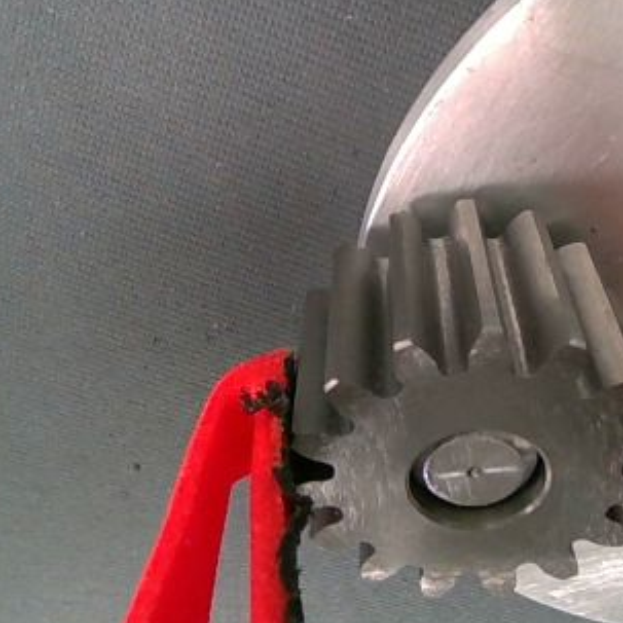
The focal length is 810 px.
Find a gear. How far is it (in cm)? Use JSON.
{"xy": [475, 399], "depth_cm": 8.0}
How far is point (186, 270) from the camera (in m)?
0.121
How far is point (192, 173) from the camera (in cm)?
11.3
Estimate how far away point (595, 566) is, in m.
0.140
